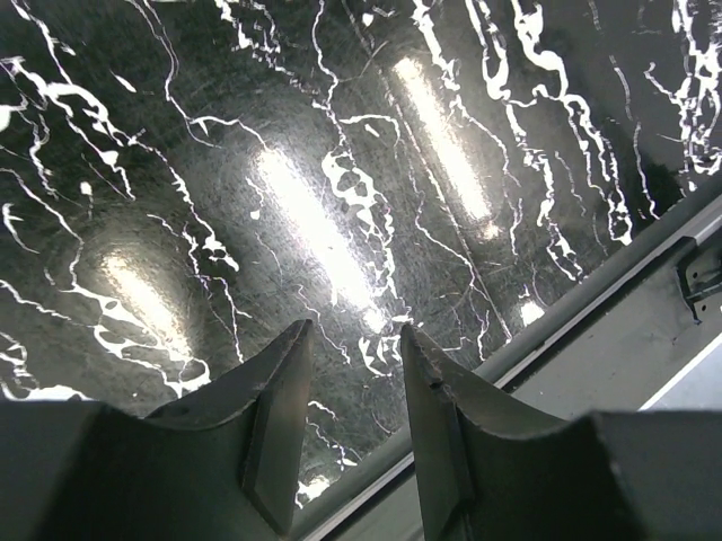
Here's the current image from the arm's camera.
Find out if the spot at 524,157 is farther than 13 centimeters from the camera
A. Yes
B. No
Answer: A
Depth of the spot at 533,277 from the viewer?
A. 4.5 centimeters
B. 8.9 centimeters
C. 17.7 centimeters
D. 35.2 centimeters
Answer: D
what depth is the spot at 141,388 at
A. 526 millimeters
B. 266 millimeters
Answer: B
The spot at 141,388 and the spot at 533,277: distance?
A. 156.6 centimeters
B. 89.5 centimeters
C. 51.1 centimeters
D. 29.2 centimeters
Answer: D
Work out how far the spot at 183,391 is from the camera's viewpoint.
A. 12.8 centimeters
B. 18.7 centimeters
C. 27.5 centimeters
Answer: C
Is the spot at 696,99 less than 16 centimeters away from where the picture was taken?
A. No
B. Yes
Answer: A
